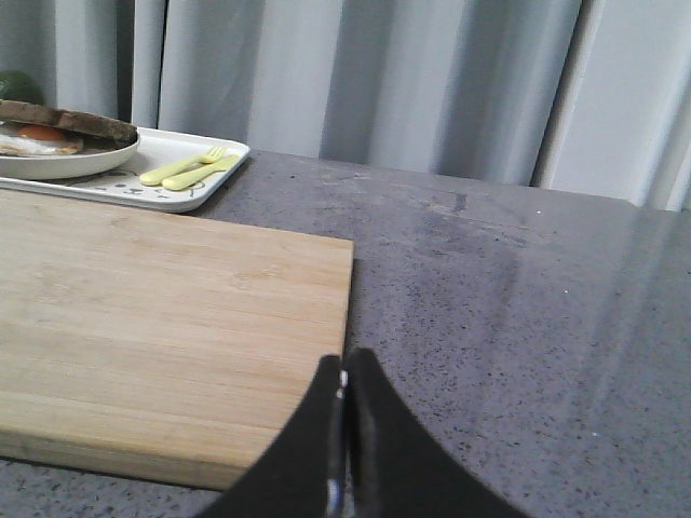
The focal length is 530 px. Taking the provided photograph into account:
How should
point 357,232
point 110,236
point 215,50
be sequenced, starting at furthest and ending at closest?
1. point 215,50
2. point 357,232
3. point 110,236

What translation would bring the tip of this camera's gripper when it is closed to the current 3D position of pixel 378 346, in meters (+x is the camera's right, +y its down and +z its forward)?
(0.018, 0.027, 0.195)

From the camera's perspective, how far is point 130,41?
0.72 m

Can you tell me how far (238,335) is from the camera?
27.6 centimetres

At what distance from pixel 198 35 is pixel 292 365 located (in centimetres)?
57.7

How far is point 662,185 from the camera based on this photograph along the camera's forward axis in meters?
0.71

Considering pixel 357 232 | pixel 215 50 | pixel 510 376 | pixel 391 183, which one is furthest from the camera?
pixel 215 50

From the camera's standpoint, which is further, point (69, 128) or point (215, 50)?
point (215, 50)

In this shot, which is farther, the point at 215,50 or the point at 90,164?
the point at 215,50

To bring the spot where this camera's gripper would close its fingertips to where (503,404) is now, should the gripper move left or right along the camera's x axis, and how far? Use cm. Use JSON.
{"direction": "right", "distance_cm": 8.1}

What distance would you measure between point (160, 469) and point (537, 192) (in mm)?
630

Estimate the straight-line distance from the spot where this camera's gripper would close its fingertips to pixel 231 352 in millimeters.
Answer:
157

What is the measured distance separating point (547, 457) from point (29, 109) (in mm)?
517

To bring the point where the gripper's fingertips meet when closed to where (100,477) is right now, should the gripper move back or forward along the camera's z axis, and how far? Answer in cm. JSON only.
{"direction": "forward", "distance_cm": 8.8}

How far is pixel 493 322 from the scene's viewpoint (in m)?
0.36

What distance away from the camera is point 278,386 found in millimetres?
242

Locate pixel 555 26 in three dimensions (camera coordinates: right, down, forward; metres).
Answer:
(0.270, -0.279, 0.680)

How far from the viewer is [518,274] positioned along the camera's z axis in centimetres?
44.2

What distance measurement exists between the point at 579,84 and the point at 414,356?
53.1 cm

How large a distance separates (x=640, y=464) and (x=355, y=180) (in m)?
0.46

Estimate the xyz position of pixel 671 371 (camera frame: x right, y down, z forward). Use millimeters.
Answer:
(202, 77, 329)

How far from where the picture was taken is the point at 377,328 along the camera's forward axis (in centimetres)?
33.1

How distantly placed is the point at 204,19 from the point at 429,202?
1.247ft

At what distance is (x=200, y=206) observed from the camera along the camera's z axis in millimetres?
495

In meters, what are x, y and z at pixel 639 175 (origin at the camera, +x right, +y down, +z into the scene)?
(0.395, -0.095, 0.713)

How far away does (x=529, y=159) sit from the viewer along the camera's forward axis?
746 mm

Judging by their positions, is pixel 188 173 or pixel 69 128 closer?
pixel 69 128
